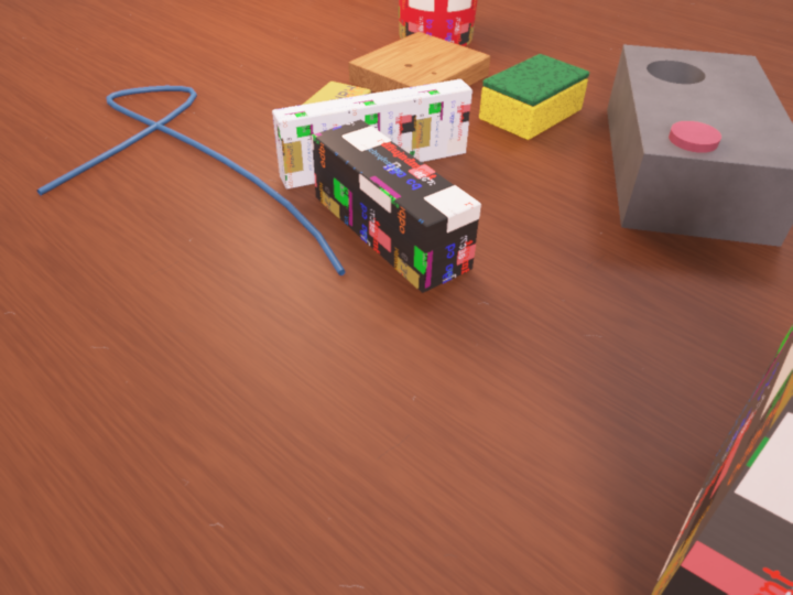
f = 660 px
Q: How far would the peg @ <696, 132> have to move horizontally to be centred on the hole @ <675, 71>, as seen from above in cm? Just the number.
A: 11
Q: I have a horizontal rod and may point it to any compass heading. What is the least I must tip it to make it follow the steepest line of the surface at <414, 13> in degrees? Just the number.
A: 88
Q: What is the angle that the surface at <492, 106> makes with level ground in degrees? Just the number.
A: 90
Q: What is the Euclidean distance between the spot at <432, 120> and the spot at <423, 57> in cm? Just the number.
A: 16
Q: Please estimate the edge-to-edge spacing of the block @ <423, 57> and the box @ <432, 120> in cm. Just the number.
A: 6
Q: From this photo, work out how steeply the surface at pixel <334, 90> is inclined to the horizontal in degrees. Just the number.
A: 0
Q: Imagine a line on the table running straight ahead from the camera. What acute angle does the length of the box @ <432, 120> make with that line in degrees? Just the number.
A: 66
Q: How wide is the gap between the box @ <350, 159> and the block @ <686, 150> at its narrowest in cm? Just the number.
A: 12
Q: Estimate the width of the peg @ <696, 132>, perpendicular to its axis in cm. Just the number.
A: 3
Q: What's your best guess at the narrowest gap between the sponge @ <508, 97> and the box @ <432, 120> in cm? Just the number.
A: 5
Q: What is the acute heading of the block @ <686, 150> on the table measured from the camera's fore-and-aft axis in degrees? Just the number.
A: 9
